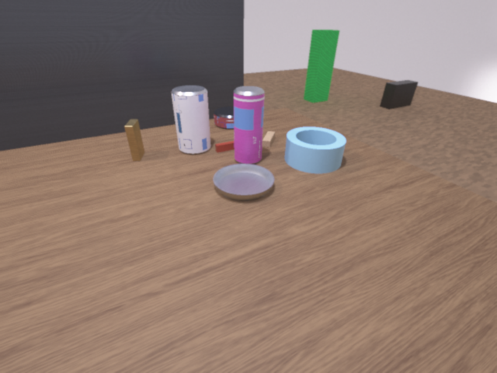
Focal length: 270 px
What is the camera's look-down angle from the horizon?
33 degrees.

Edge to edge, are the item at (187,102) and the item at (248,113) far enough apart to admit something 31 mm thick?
Yes.

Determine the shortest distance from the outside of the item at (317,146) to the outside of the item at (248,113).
47 mm.

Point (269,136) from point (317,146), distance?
149 mm.

